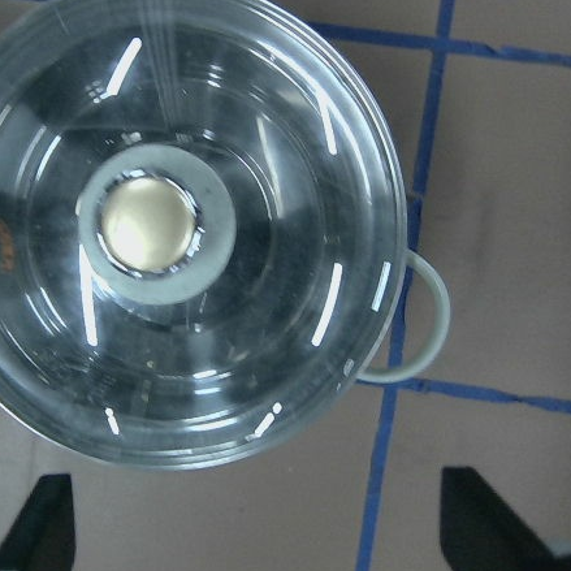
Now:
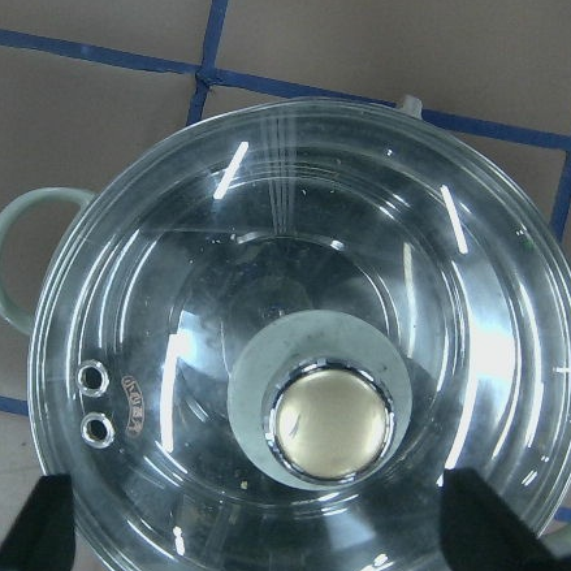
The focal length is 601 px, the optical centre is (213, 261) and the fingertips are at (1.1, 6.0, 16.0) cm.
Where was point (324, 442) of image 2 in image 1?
[141, 239]
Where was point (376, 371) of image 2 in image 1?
[199, 192]
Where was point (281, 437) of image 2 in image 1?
[106, 234]
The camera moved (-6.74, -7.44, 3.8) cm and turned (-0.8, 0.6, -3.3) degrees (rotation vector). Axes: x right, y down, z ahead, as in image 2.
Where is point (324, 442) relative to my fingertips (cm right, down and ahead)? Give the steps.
Same point in image 1: (141, 239)
Lens distortion: small
Corrected for the turn = (141, 239) rotated by (0.8, -0.6, 3.3) degrees = (136, 226)
Shift in y = 226 − 442 = -216 px
Pixels from centre = 226 − 261 = -35 px
Depth = (focal length × move down − pixels from centre × move ahead) ÷ shift = (601 × (-7.44) − (-35) × 3.8) ÷ (-216) = (-4471.44 − (-133)) ÷ (-216) = -4338.44 ÷ (-216) = 20.1 cm
Right of the camera = (x − centre x) × depth ÷ focal length = (324 − 213) × 20.1 ÷ 601 = 3.7 cm
Down from the camera = (y − centre y) × depth ÷ focal length = (442 − 261) × 20.1 ÷ 601 = 6.1 cm
From the fingertips = (right, down, depth) − fingertips = (3.7, 6.1, 20.1) − (1.1, 6.0, 16.0) = (2.6, 0.1, 4.1) cm
Would closing now pinch that exact spot? no
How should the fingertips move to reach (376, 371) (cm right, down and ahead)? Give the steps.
Same point in image 1: (199, 192)
Lens distortion: small
Corrected for the turn = (199, 192) rotated by (0.8, -0.6, 3.3) degrees = (197, 183)
Shift in y = 183 − 371 = -188 px
Pixels from centre = 183 − 261 = -78 px
Depth = (focal length × move down − pixels from centre × move ahead) ÷ shift = (601 × (-7.44) − (-78) × 3.8) ÷ (-188) = (-4471.44 − (-296.4)) ÷ (-188) = -4175.04 ÷ (-188) = 22.2 cm
Right of the camera = (x − centre x) × depth ÷ focal length = (376 − 213) × 22.2 ÷ 601 = 6.0 cm
Down from the camera = (y − centre y) × depth ÷ focal length = (371 − 261) × 22.2 ÷ 601 = 4.1 cm
From the fingertips = (right, down, depth) − fingertips = (6.0, 4.1, 22.2) − (1.1, 6.0, 16.0) = (4.9, -1.9, 6.2) cm
Would closing now pinch that exact spot? no
